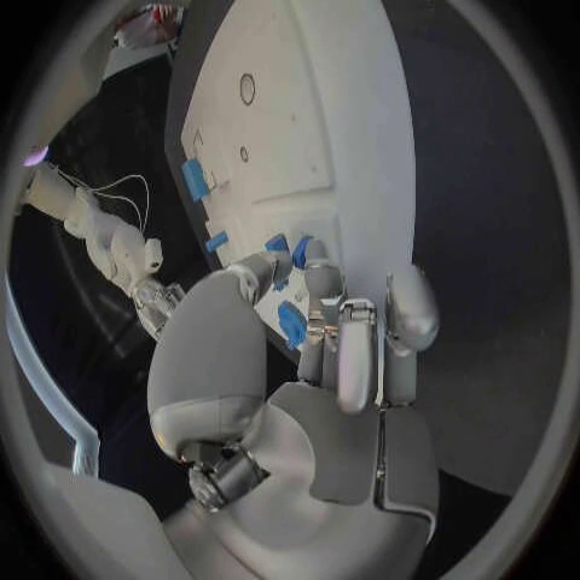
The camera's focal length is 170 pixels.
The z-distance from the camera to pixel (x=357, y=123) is 0.070 m.
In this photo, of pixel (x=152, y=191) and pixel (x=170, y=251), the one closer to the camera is pixel (x=152, y=191).
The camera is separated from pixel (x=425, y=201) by 0.068 m.
